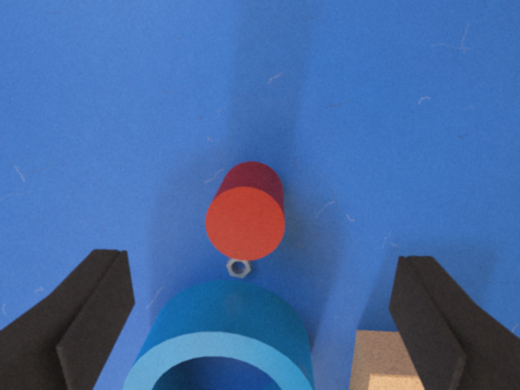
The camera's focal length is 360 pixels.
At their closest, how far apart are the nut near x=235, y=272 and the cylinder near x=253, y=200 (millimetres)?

22

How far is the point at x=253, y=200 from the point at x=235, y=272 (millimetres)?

75

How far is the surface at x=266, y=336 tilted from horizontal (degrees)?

90

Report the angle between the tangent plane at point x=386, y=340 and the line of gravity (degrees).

0

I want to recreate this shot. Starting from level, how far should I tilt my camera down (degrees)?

72

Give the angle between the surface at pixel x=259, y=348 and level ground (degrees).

0

